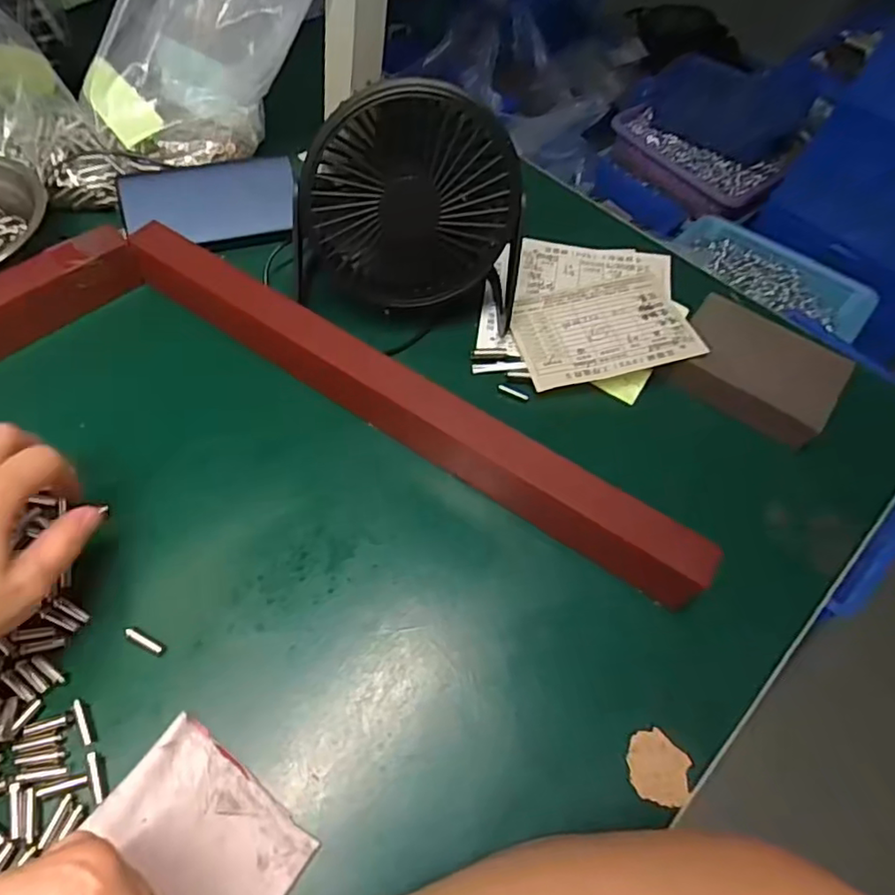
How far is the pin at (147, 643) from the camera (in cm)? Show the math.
Opposite edges: (124, 629), (165, 652)
Real span ~ 2.3 cm
Span in the image = sqrt((165 - 124)**2 + (652 - 629)**2) = 47 px
Focal length ~ 610 px
Depth = focal length * real span / span in the image = 610 * 2.3 / 47 = 29.9 cm
